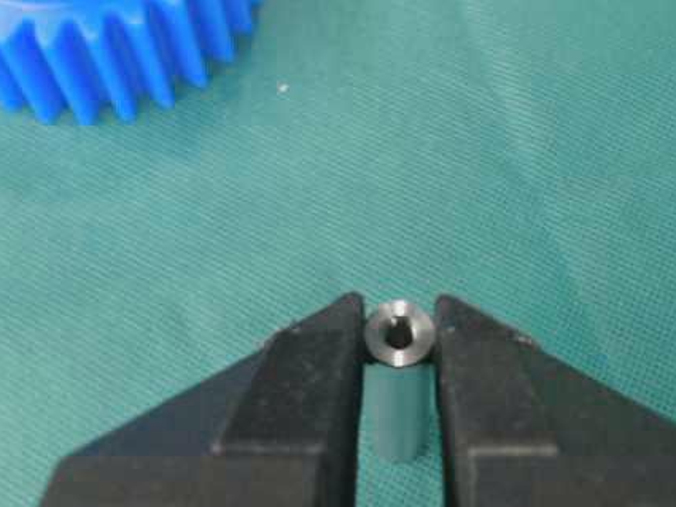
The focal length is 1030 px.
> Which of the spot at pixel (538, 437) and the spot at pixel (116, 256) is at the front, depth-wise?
the spot at pixel (538, 437)
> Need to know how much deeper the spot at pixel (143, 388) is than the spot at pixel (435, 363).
7.1cm
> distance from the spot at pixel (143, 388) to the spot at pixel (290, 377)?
10.5cm
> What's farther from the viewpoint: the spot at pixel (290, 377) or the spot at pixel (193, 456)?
the spot at pixel (290, 377)
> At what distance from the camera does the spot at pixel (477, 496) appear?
8.9cm
